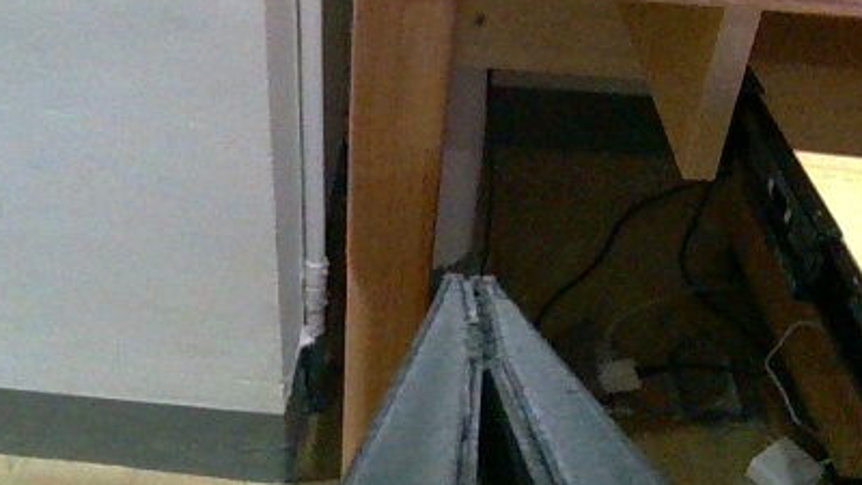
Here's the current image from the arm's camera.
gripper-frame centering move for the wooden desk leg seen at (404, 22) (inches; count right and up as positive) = (-0.1, -2.3)
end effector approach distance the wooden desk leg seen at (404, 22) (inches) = 8.8
